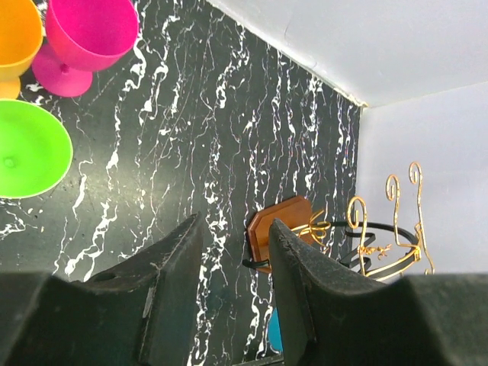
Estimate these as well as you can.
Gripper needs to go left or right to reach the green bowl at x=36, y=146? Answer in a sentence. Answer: From the hand's current position, the green bowl at x=36, y=146 is to the left.
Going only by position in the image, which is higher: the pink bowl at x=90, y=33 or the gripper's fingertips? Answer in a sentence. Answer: The pink bowl at x=90, y=33 is higher in the image.
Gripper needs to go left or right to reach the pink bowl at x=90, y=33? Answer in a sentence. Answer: From the hand's current position, the pink bowl at x=90, y=33 is to the left.
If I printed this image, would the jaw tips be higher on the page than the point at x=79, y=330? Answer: Yes.
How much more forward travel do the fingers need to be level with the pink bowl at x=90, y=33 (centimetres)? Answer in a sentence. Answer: The forward distance from the fingertips along the tool axis to the pink bowl at x=90, y=33 is 27.4 centimetres.
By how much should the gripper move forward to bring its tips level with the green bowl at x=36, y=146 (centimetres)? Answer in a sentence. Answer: The approach depth from the fingertips to the green bowl at x=36, y=146 is about 13.8 centimetres.
